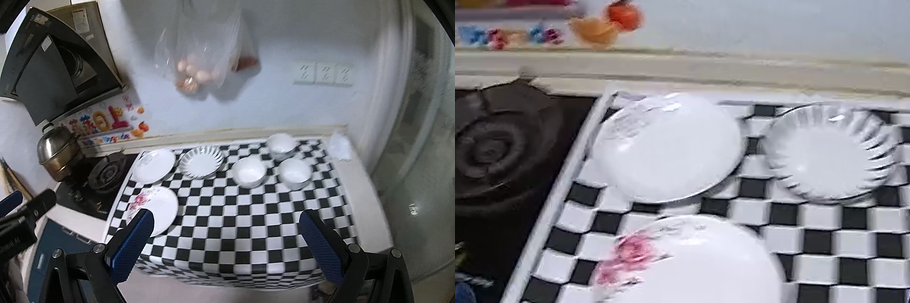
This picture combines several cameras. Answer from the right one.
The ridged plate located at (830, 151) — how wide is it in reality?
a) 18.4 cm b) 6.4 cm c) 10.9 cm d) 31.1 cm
a
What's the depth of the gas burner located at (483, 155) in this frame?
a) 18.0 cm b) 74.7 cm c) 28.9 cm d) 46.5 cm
b
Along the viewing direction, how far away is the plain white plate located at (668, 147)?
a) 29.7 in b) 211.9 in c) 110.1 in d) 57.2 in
a
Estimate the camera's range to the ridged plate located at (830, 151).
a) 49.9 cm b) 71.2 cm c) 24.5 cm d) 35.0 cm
b
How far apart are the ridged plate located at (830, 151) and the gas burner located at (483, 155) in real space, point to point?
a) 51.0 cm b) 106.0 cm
a
